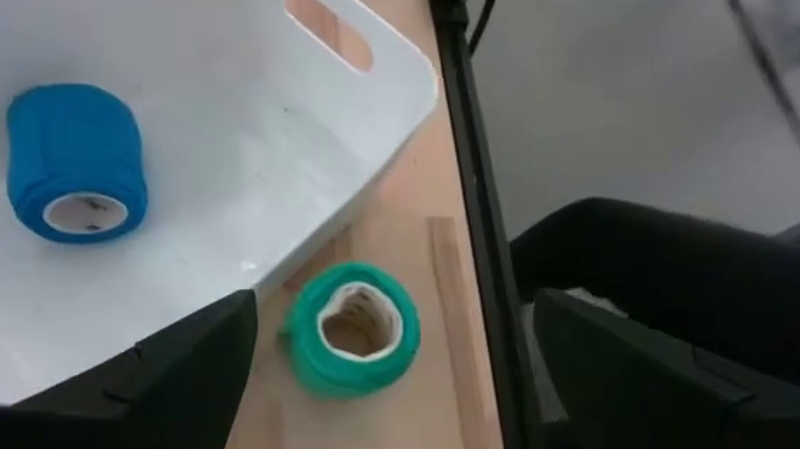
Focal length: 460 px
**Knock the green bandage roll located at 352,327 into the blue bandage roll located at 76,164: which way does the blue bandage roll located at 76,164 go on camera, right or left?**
left

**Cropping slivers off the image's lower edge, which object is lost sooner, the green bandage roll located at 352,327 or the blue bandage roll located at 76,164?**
the green bandage roll

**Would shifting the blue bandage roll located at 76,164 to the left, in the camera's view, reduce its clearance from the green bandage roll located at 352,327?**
no

